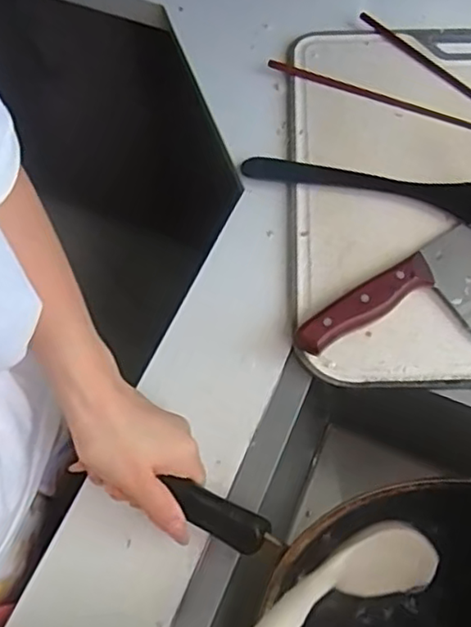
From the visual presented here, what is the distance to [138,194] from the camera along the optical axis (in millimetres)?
989

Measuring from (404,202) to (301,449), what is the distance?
0.981ft

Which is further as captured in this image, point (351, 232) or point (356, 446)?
point (356, 446)

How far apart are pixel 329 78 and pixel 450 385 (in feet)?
1.090

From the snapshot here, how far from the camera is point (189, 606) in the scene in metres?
0.439

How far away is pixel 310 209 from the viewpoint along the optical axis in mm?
555

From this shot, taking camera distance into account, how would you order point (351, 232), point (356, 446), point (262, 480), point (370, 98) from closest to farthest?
point (262, 480) → point (351, 232) → point (370, 98) → point (356, 446)

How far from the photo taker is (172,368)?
51.2 cm

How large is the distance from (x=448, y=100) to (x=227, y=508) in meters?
0.432

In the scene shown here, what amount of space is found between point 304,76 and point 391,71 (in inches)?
3.55

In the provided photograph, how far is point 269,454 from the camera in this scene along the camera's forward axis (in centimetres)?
48.9

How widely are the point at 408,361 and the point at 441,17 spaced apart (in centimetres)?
47.1

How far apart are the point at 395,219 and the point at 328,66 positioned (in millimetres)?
195

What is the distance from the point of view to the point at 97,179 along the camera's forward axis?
3.263ft

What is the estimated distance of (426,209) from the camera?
1.753 feet

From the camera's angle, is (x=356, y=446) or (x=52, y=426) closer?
(x=52, y=426)

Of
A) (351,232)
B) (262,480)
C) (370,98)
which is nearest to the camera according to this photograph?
(262,480)

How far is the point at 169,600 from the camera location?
1.505 ft

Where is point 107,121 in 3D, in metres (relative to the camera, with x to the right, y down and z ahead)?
(-0.181, -0.282, 0.903)

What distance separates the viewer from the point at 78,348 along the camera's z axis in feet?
1.363

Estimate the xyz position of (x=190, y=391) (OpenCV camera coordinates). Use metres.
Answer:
(-0.033, 0.060, 0.505)

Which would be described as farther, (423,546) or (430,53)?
(430,53)

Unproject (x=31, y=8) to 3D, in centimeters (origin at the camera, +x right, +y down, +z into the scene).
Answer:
(-25.7, -39.3, 79.6)
